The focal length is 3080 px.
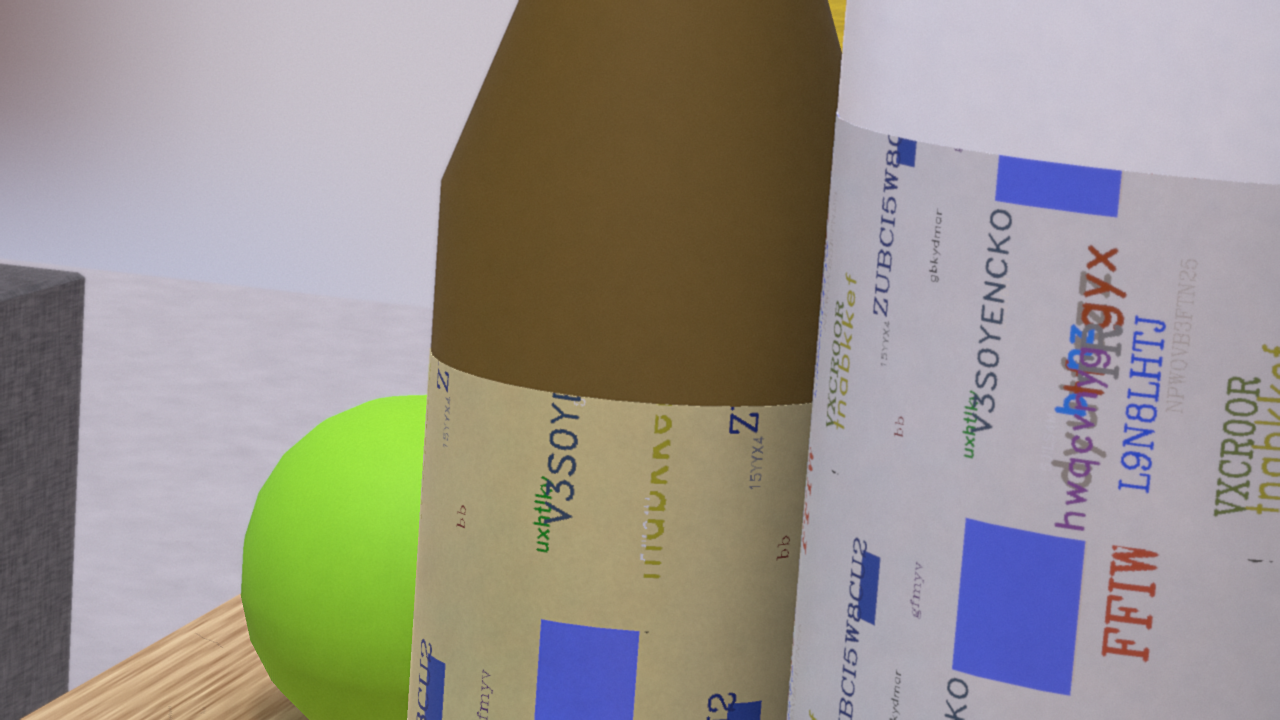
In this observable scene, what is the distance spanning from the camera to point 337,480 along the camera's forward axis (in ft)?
1.94

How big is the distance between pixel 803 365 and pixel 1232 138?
9.1cm

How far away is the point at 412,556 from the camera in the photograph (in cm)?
58.2

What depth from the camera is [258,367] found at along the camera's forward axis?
4654 millimetres

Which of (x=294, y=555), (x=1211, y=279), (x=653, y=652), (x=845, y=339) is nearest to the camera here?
(x=1211, y=279)

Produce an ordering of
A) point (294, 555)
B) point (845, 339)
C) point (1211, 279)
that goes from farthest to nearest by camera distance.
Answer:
point (294, 555) → point (845, 339) → point (1211, 279)

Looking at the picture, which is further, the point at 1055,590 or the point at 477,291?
the point at 477,291

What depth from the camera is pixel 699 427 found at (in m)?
0.39

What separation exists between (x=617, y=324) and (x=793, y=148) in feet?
0.10

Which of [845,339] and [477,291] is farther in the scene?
[477,291]

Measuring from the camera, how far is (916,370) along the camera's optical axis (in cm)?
34.0

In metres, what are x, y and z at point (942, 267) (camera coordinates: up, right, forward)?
(0.010, 0.033, 0.336)

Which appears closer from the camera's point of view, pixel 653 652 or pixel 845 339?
pixel 845 339

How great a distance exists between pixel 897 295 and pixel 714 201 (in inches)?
2.02

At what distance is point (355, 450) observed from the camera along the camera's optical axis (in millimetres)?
596

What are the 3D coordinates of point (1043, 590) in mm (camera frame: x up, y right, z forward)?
(-25, 43, 331)

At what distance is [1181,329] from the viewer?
0.32 metres

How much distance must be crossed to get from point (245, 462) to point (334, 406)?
1.392ft

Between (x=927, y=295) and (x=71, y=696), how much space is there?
349mm

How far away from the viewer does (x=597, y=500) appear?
393 mm

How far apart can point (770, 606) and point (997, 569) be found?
0.07 meters

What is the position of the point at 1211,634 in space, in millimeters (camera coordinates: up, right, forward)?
(-29, 61, 327)

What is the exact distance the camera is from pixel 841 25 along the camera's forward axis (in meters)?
1.03
